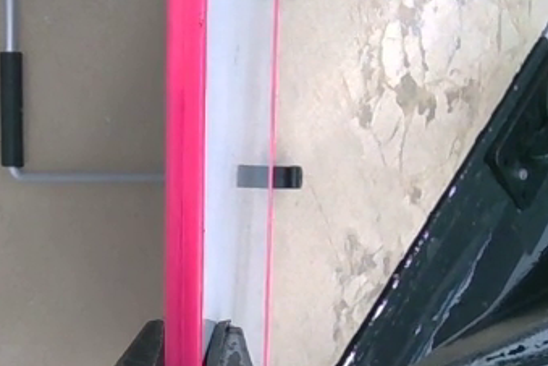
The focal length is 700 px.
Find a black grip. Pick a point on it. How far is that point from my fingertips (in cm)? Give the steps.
Where the fingertips would meet: at (191, 339), depth: about 14.8 cm
Black grip: at (10, 57), depth: about 32.0 cm
Forward = object depth - fingertip depth = 32.0 - 14.8 = 17.2 cm
Right of the fingertips: about -9.3 cm
Down from the fingertips: about -10.1 cm
Distance = sqrt(forward^2 + right^2 + down^2) = sqrt(17.2^2 + (-9.3)^2 + (-10.1)^2) = 22.0 cm
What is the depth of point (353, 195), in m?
0.480
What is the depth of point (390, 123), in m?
0.494
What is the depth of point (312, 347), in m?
0.474
